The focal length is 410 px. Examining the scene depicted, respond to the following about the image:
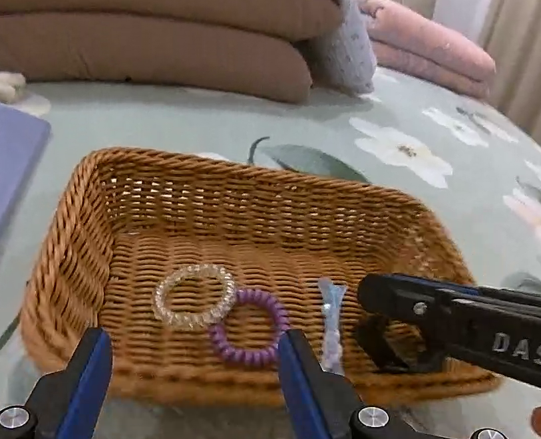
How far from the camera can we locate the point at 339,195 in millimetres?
336

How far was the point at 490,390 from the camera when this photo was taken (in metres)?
0.213

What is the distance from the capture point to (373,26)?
1220mm

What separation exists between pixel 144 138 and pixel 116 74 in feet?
0.563

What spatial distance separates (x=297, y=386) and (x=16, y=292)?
0.221 metres

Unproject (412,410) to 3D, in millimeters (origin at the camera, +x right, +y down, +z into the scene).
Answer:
(106, 132, 257)

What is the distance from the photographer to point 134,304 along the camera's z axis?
9.65 inches

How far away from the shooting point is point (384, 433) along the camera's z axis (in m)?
0.076

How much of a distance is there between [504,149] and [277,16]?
2.388ft

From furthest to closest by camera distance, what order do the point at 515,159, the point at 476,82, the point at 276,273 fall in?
the point at 476,82, the point at 515,159, the point at 276,273

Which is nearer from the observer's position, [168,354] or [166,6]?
[168,354]

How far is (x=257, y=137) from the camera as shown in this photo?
1.720 ft

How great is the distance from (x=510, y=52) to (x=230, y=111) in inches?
80.25

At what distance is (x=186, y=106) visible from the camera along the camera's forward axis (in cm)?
54.5

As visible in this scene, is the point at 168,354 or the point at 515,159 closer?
the point at 168,354

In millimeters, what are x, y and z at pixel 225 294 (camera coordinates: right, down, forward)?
(-27, 45, 245)

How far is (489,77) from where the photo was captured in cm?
139.9

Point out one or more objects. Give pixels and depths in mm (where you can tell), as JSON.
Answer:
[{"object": "black band", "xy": [383, 348]}, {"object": "purple coil hair tie", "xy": [248, 326]}, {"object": "light blue hair clip", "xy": [330, 315], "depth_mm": 270}, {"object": "clear coil hair tie", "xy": [195, 296]}, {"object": "wicker basket", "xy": [87, 235], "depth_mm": 235}]
